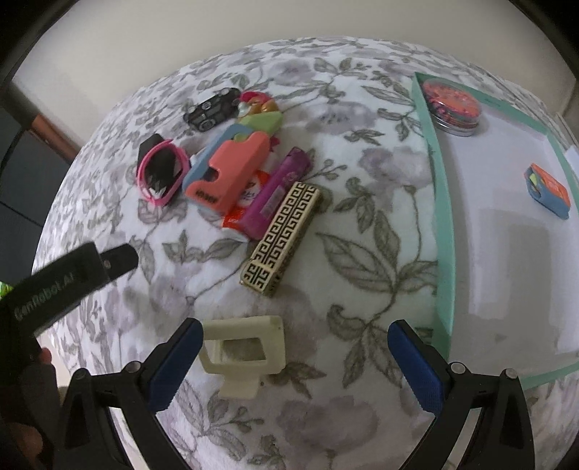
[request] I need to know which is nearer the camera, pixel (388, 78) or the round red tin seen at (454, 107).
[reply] the round red tin seen at (454, 107)
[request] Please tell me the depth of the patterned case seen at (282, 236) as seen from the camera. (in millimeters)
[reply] 140 millimeters
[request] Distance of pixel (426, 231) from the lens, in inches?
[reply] 5.4 inches
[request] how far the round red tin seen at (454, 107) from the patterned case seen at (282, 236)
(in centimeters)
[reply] 19.8 centimeters
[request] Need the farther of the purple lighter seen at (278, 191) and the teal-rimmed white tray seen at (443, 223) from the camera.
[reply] the purple lighter
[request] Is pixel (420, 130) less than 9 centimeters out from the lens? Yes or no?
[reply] no
